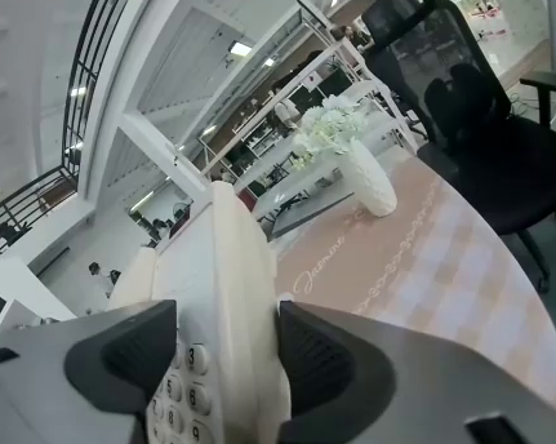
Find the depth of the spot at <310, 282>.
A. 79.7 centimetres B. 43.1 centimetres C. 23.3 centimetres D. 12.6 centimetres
B
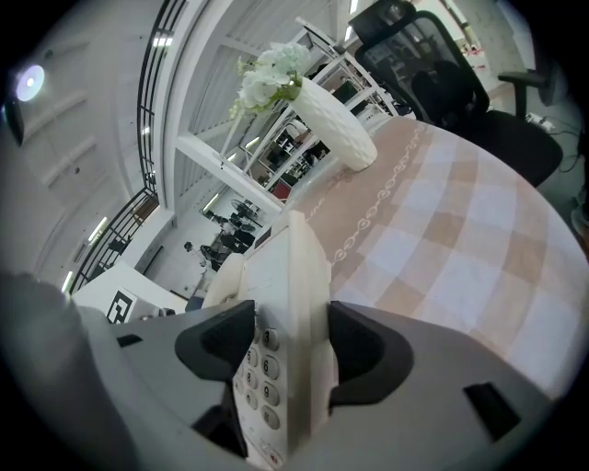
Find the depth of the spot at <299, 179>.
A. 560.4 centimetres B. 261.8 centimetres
B
